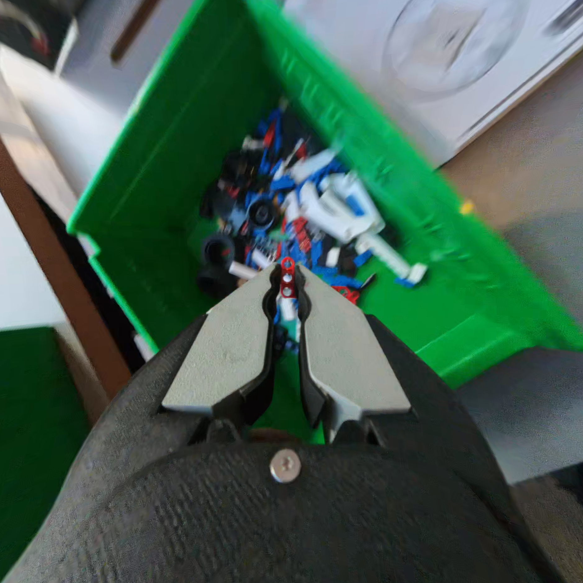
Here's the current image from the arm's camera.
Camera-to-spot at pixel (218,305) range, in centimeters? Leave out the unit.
9.9
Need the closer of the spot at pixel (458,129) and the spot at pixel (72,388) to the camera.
spot at pixel (458,129)
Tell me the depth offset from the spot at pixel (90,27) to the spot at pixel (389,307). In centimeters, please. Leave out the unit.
-6.0
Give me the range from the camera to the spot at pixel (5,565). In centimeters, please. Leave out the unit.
17.3
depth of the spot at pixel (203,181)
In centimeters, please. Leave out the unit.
25.9
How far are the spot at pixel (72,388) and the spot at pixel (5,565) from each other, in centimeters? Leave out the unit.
13.1
